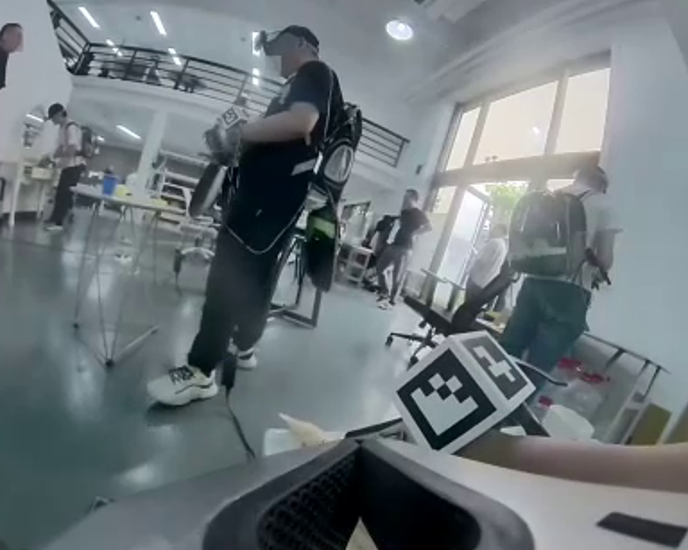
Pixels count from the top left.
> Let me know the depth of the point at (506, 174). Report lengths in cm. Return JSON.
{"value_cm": 355.6}
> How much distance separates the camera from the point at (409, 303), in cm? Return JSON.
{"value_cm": 226.6}
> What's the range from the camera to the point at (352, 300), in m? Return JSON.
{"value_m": 3.719}
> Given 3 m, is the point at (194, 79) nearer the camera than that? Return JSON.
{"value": false}
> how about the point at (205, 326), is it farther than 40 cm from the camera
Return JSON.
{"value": true}
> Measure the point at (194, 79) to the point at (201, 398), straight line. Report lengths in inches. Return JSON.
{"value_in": 257.6}
